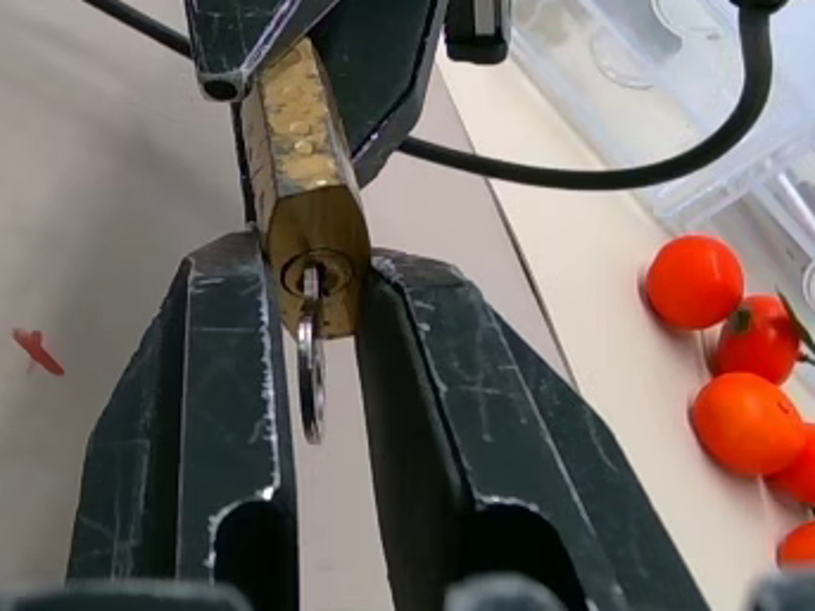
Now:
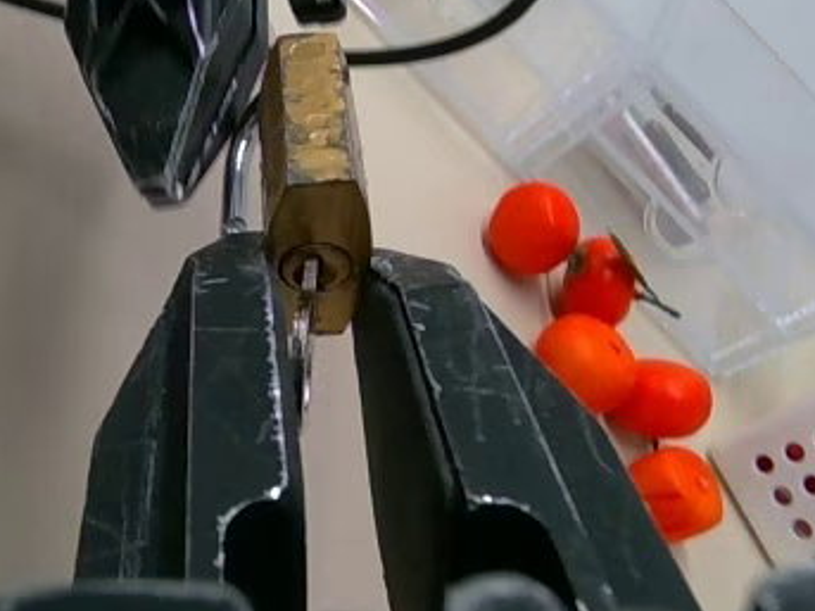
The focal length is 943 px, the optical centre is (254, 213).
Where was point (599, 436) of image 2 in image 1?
on the gripper
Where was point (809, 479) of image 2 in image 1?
out of view
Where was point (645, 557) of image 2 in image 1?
on the gripper
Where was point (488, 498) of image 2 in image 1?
on the gripper
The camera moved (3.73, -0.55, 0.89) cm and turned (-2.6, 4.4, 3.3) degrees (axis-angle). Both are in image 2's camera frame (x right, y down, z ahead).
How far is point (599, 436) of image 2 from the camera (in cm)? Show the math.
Match in image 1: it moves with the camera, so can't triangulate
Depth by eye ≈ 6.8 cm
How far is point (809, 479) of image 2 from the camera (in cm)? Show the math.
Match in image 1: out of view, so can't triangulate
Depth by eye ≈ 41.3 cm
